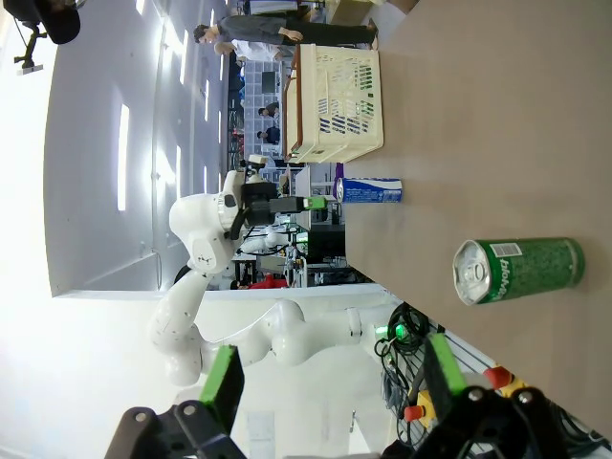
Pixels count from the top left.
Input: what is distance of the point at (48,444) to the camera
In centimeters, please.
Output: 137.3 cm
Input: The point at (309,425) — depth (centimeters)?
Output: 137.7 cm
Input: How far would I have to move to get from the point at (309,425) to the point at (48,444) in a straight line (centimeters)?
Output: 152.8 cm
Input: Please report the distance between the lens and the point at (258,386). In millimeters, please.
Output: 1395 mm
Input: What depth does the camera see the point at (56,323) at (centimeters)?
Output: 145.5 cm
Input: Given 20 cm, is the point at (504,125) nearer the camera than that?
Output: no
